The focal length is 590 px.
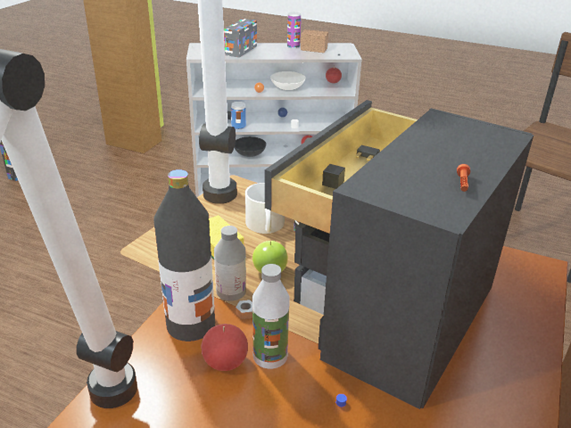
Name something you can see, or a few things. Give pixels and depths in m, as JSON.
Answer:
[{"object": "plug", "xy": [367, 152], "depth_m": 1.078}, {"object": "bolt", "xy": [463, 175], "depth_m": 0.847}, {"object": "bottle", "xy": [230, 266], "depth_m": 1.086}, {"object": "block", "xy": [333, 176], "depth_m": 0.978}]

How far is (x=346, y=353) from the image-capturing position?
96.6 cm

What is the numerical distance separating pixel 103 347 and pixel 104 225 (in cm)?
189.8

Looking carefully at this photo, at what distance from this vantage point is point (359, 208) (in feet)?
2.674

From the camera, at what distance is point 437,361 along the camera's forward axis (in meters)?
0.904

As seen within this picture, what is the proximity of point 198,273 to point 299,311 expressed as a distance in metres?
0.236

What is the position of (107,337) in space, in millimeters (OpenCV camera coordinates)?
(-256, 178, 856)

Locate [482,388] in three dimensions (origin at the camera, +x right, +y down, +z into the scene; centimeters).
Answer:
(32.2, 28.5, 96.9)

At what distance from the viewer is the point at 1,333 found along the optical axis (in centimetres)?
209.6

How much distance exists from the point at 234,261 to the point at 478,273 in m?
0.425

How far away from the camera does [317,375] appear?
984mm

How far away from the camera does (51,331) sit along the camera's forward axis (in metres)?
2.112

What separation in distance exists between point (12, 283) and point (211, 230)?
4.668ft

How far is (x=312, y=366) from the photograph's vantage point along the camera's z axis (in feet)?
3.285

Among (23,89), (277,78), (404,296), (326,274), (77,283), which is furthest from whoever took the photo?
(277,78)

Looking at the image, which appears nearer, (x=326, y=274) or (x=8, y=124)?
(x=8, y=124)

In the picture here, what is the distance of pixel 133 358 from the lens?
3.301ft

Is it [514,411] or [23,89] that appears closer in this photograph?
[23,89]
